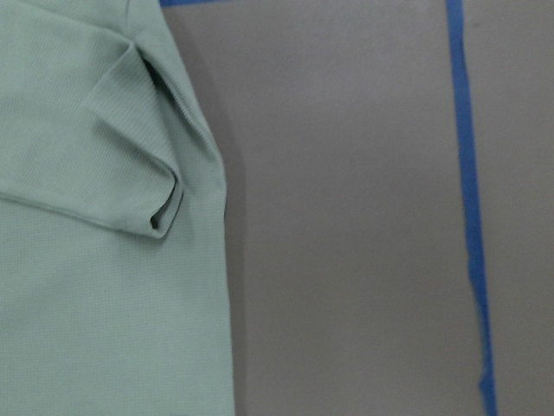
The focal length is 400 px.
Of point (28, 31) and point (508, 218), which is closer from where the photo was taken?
point (508, 218)

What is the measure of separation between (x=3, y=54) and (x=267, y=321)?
0.832ft

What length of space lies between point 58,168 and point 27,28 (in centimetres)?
10.0

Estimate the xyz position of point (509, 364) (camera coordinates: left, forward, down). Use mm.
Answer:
(-138, 238, 94)

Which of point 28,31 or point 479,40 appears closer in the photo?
point 479,40

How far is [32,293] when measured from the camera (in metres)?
0.263

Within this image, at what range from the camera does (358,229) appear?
0.249 m

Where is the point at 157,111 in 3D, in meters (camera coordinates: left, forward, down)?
(0.078, 0.257, -0.061)

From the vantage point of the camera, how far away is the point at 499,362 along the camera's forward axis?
0.238 metres

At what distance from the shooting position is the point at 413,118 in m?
0.249

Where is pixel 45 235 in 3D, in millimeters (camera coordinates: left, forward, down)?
(154, 265, 19)

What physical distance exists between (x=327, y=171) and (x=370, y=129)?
0.037 m

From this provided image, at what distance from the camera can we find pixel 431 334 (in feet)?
0.796

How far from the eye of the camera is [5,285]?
0.266 metres

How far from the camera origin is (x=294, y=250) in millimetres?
252

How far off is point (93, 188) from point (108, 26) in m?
0.106

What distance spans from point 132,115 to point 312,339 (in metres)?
0.181

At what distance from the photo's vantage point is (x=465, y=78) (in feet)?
0.811

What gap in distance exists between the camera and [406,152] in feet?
0.815

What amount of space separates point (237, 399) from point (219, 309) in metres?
0.057

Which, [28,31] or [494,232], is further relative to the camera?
[28,31]
